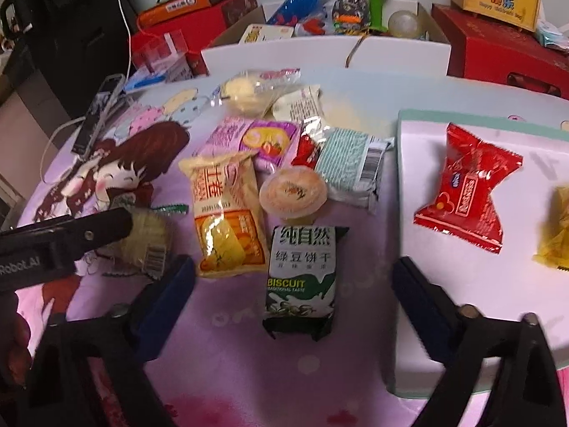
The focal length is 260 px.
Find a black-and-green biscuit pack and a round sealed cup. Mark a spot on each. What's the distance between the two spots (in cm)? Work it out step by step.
Black-and-green biscuit pack: at (302, 282), depth: about 14.3 cm
Round sealed cup: at (293, 192), depth: about 18.0 cm
Gap in the image plane: about 5.2 cm
Depth gap = 18.0 - 14.3 = 3.7 cm
Total distance = sqrt(gap in the image plane^2 + depth gap^2) = sqrt(5.2^2 + 3.7^2) = 6.4 cm
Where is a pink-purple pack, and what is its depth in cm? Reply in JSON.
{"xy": [254, 140], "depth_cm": 22.0}
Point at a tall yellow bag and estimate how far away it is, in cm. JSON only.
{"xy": [227, 211], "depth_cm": 17.1}
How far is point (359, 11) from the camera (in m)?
0.459
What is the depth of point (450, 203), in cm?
15.6
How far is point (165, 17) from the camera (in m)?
0.466
